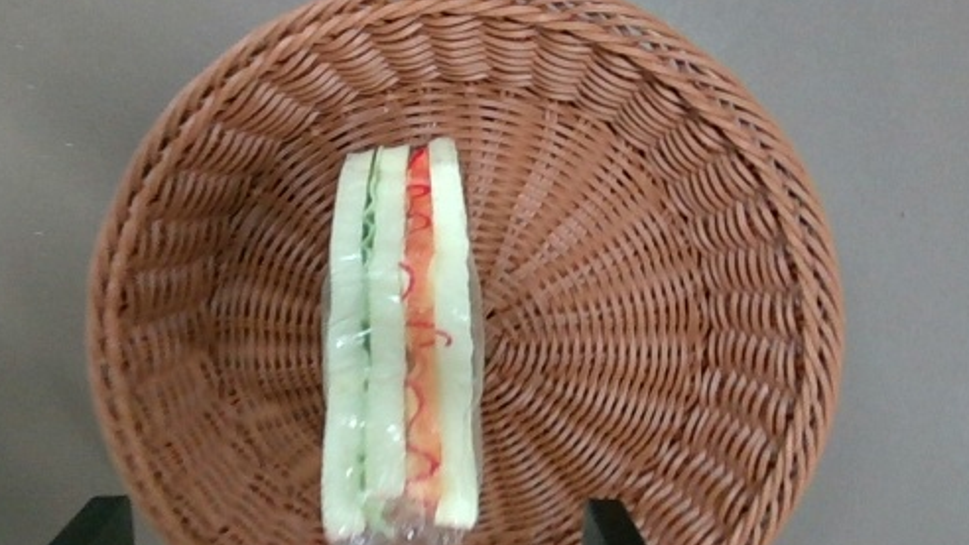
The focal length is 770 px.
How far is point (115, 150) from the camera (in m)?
0.339
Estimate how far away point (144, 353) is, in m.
0.315
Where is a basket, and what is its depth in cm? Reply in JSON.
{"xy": [652, 337], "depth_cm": 33.2}
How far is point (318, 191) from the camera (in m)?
0.326
